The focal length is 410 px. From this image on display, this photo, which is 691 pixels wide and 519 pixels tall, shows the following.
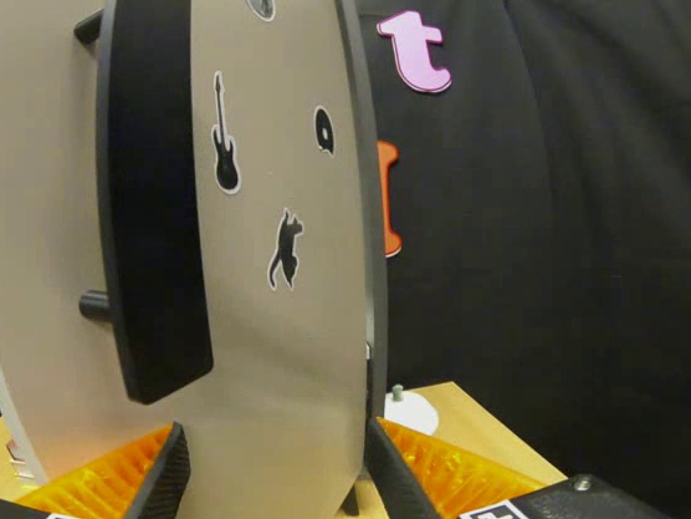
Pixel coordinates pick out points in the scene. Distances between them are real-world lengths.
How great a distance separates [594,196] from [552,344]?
1.653 feet

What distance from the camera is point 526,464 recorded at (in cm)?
57.9

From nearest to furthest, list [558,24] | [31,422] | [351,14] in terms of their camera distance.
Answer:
[31,422] → [351,14] → [558,24]

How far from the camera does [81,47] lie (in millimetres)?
99

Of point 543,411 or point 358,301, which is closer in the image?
point 358,301

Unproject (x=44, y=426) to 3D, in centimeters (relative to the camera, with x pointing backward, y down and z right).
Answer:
(-8.9, 6.4, -9.2)

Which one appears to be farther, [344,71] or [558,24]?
[558,24]

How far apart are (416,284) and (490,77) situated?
738 millimetres

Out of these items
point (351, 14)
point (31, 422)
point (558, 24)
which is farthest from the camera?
point (558, 24)

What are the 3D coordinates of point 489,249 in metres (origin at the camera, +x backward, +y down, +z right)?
(-1.074, -0.028, 0.410)

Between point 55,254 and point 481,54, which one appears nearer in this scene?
point 55,254

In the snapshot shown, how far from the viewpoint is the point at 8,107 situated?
7.7cm

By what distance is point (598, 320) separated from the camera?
3.066ft

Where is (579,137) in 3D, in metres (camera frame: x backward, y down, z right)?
(-0.951, -0.375, 0.696)

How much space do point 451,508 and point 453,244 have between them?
1010mm

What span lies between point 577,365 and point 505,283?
0.367 meters

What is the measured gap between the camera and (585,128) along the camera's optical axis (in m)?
0.925

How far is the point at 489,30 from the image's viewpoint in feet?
3.386

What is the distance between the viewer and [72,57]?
0.318ft

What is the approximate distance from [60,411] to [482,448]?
2.532 ft

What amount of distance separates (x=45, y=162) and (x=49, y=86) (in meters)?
0.031

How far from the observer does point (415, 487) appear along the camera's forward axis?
0.343 ft

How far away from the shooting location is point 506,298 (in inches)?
43.03
